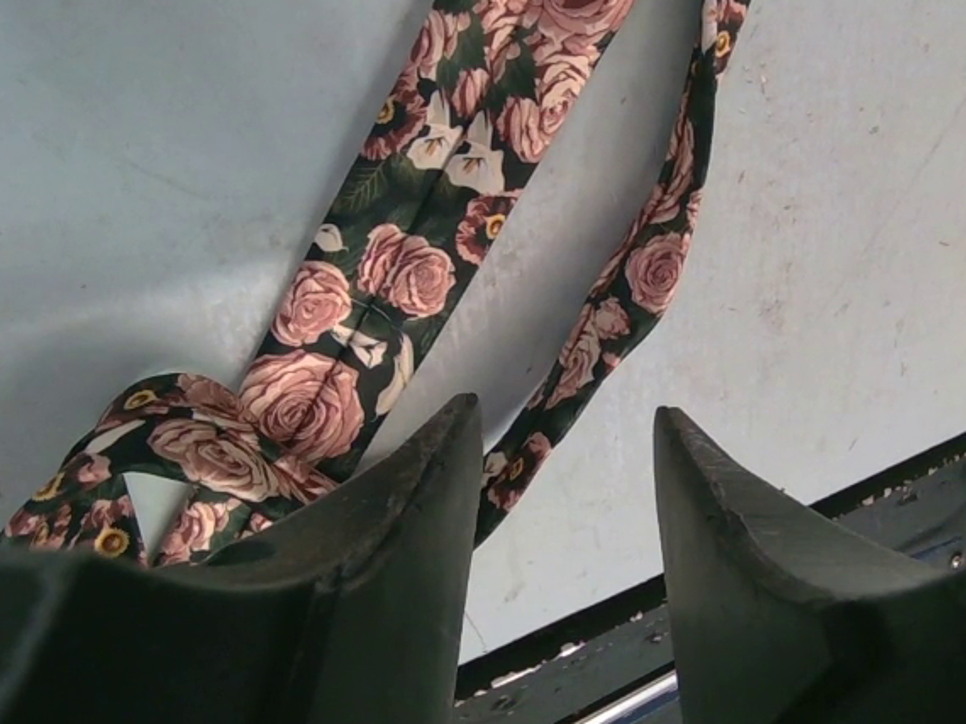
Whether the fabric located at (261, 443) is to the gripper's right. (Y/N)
N.
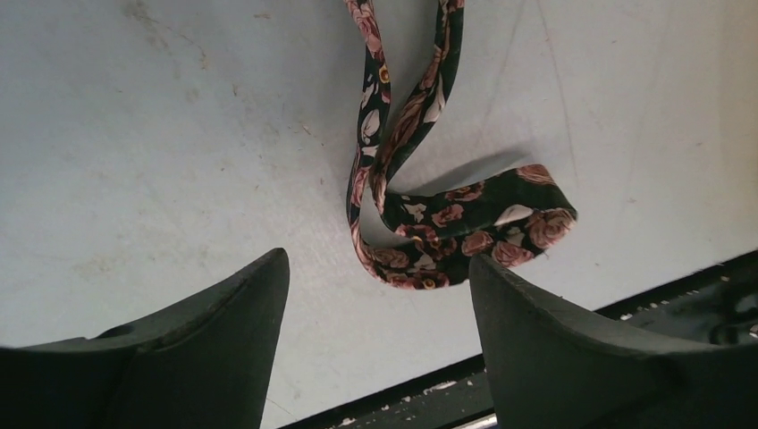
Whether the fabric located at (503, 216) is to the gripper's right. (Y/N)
Y.
